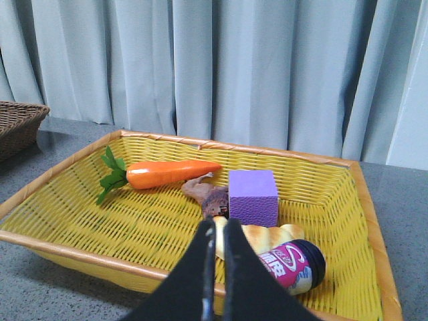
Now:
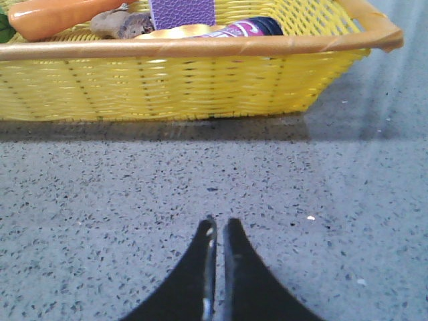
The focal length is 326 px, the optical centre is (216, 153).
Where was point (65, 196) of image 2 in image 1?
out of view
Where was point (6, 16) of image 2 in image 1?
[125, 171]
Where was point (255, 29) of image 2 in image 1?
[302, 259]
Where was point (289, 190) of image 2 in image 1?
out of view
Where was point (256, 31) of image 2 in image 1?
[303, 261]
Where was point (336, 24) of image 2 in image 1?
[367, 279]
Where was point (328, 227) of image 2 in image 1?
out of view
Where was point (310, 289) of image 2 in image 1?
out of view
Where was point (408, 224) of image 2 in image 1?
out of view
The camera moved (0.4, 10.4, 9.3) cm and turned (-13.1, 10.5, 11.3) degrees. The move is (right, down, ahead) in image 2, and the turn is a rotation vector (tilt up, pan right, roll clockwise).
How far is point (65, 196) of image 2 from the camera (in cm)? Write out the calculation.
Match in image 1: out of view, so can't triangulate
Depth by eye ≈ 19.2 cm
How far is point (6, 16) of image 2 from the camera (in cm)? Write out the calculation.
Match in image 1: (125, 171)
Lens distortion: small
Corrected for the turn = (125, 171) rotated by (13.1, -10.5, -11.3) degrees = (54, 120)
Disparity in y = 120 - 16 = 104 px
Pixels from centre = 120 - 153 = -33 px
Depth = (focal length · move down - pixels from centre · move ahead) / disparity = (326 · 10.4 - (-33) · 9.3) / 104 = (3390.4 - (-306.9)) / 104 = 3697.3 / 104 = 35.6 cm
